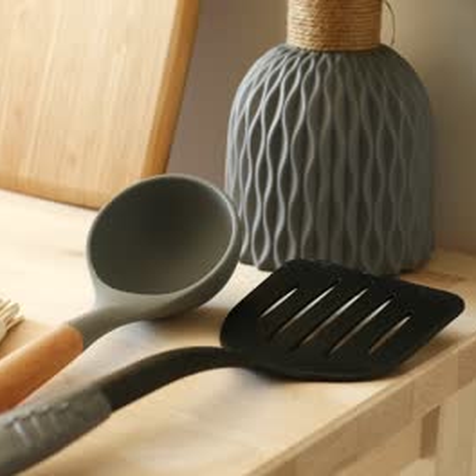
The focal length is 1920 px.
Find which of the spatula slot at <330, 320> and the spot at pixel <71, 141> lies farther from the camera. spot at pixel <71, 141>
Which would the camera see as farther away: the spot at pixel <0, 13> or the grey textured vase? spot at pixel <0, 13>
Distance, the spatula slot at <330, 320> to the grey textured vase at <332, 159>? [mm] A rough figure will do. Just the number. 99
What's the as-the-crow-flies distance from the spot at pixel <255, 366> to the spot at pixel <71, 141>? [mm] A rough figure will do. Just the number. 309
